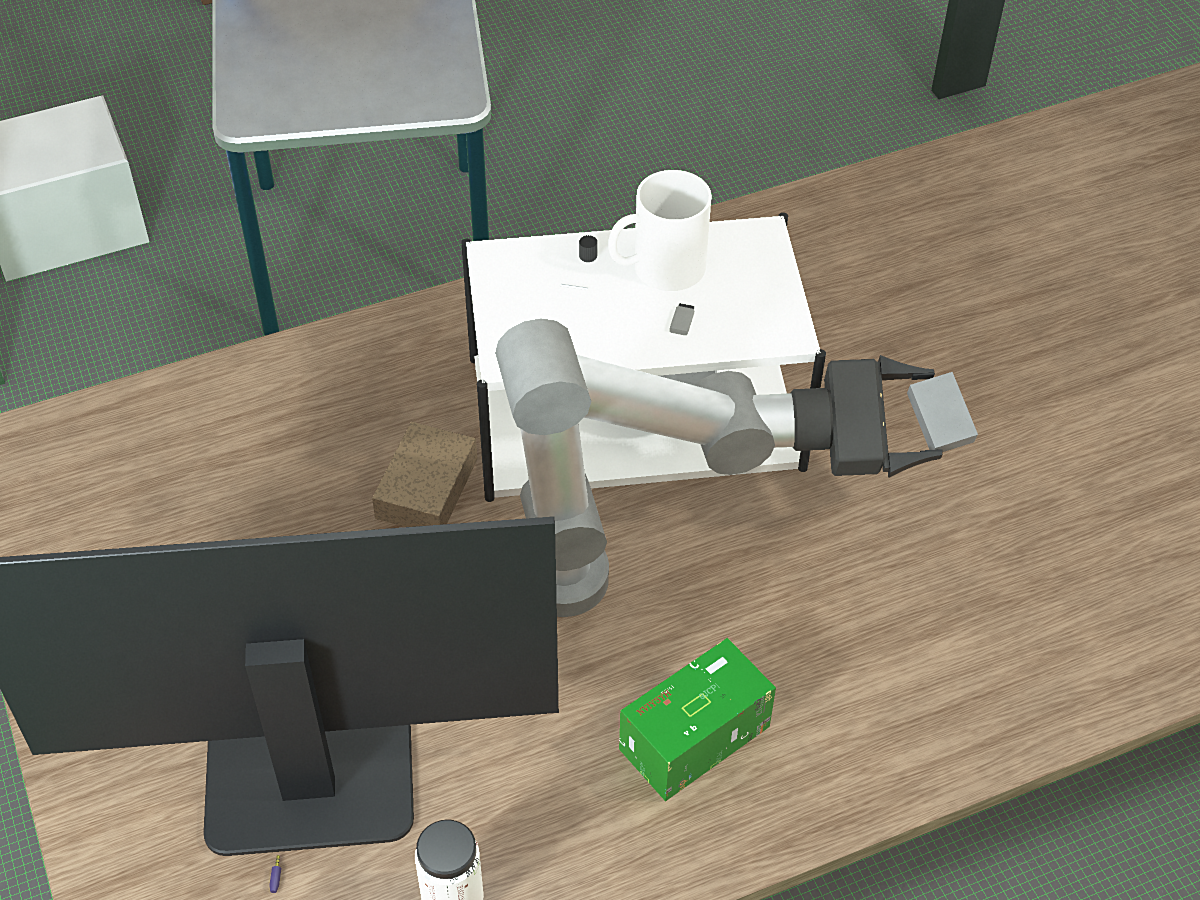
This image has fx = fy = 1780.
From where this photo was taken, how far away is the jar at pixel x=448, y=862?
172cm
At what distance from the camera does the block at pixel x=942, y=413 appear?
199cm
Which lies at the greater depth: the point at x=530, y=234 or the point at x=763, y=812?
the point at x=530, y=234
What distance is the plug at pixel x=275, y=876 from the camera at?
183cm
What's nearer the camera in this picture, the point at x=1189, y=668 or the point at x=406, y=284?
the point at x=1189, y=668
depth of the mug at pixel x=668, y=241
202cm
The point at x=439, y=696 and the point at x=468, y=467: which of them is farther from the lens?
the point at x=468, y=467
Depth estimate for the point at x=90, y=693, please.
174cm
